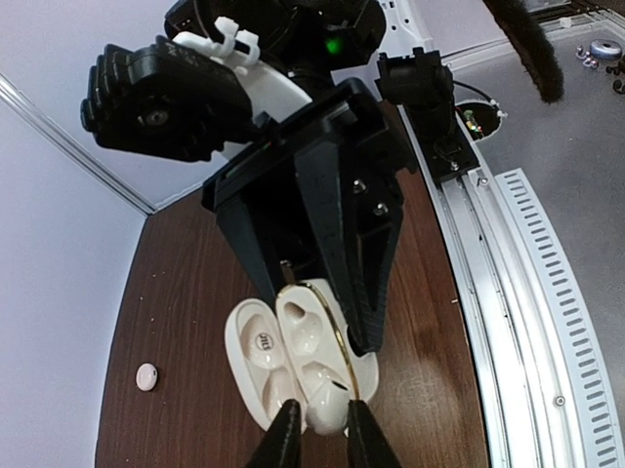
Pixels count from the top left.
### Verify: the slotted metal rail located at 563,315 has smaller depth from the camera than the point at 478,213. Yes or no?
yes

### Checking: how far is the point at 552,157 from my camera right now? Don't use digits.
three hundred forty-seven millimetres

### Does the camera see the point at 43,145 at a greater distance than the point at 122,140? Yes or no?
yes

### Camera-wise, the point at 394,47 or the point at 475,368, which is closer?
the point at 475,368

